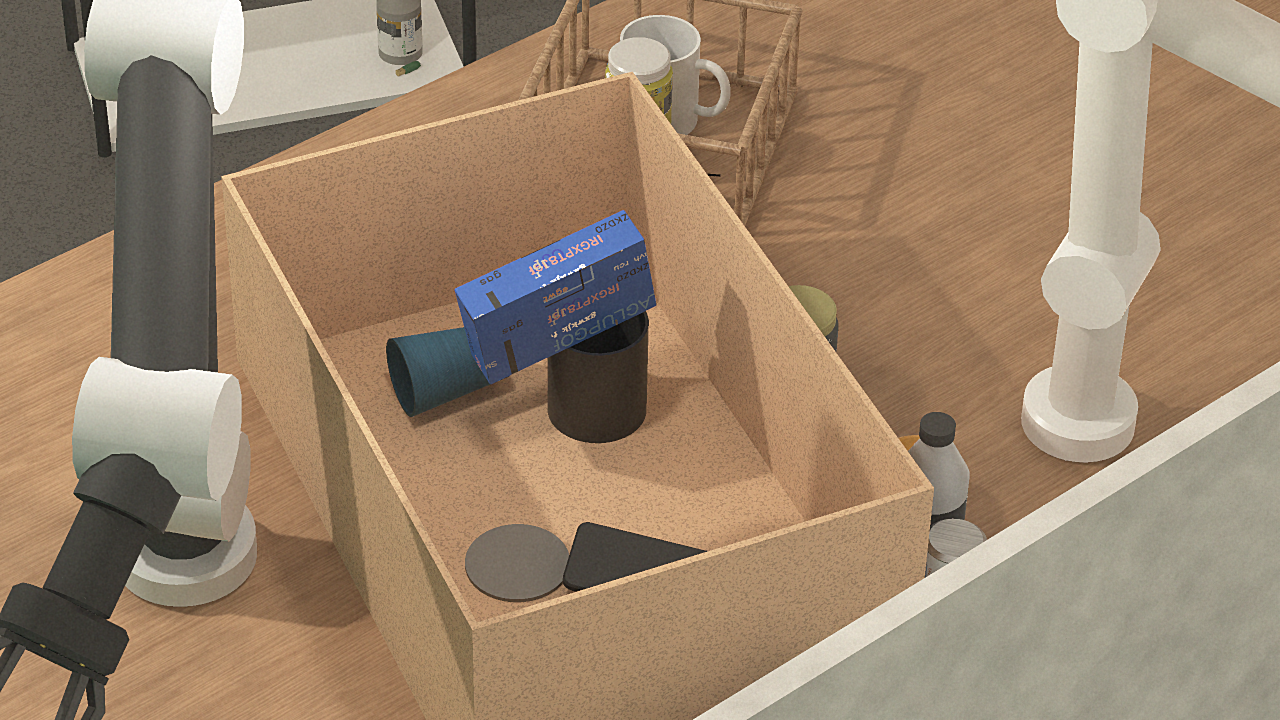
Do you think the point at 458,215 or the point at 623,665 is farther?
the point at 458,215

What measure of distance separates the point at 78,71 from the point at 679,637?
2.32m

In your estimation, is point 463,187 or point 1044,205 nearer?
point 463,187

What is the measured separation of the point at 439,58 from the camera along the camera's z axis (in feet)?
15.51

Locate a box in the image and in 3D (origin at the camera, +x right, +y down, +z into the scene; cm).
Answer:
(556, 296), at (-7.3, -5.5, 288.1)

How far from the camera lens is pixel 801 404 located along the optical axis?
2.87 m

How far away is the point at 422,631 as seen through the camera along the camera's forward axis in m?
2.69

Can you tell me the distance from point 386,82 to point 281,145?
189mm

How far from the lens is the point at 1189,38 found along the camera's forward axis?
2.69 m

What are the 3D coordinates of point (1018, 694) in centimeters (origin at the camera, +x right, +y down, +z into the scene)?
(25.2, 22.2, 219.5)

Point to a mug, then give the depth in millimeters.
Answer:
(601, 384), 2955 millimeters

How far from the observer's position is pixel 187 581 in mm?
2824

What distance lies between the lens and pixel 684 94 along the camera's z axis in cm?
330.8

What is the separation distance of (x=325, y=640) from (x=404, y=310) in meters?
0.42

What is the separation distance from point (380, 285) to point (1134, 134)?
2.422 ft

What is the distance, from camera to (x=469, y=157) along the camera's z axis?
3036mm

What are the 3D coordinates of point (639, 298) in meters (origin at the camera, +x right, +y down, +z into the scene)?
(0.000, -0.055, 2.937)

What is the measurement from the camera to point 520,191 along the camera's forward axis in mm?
3089
